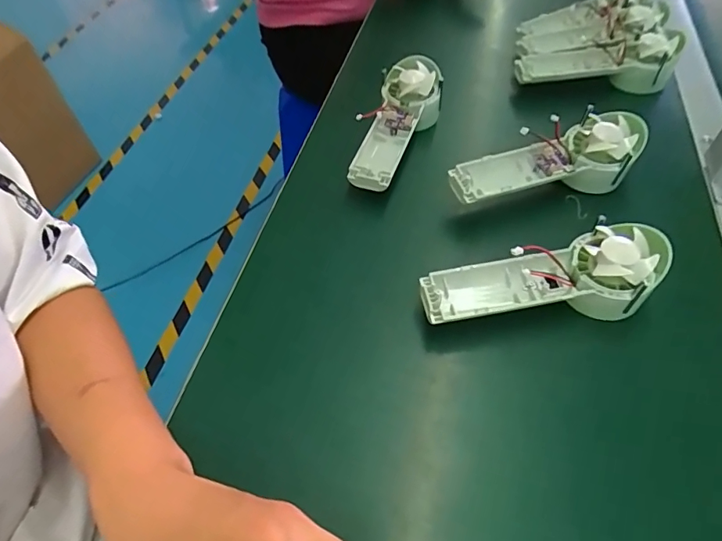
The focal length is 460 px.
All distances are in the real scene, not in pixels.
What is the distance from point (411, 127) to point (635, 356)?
0.944ft

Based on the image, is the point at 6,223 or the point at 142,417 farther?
the point at 6,223

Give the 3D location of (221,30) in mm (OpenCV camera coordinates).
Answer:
(-696, -1203, 2315)

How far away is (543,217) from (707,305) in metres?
0.15

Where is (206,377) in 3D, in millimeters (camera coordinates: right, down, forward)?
(-302, 209, 904)

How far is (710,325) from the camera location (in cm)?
36.2

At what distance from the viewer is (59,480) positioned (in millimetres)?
366

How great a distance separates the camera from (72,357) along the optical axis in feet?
1.05

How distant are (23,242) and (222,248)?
113.8 centimetres

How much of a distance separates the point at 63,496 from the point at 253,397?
1.775 feet

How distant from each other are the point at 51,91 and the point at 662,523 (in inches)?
71.24

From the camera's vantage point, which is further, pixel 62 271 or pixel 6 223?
pixel 62 271

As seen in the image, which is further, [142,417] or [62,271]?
[62,271]

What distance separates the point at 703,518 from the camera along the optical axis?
1.198ft

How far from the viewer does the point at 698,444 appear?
0.36 meters

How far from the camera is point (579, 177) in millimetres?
411

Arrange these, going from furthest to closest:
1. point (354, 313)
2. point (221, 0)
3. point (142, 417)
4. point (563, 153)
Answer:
point (221, 0) → point (354, 313) → point (563, 153) → point (142, 417)

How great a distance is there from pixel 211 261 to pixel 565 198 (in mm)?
1209

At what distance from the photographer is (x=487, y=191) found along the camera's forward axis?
0.40 m

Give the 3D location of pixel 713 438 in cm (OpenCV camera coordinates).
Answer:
(27.4, 13.1, 36.0)

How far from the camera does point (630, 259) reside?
12.96 inches

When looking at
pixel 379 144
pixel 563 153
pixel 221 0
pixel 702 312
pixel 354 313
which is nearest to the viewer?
pixel 702 312

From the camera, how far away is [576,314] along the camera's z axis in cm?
35.1
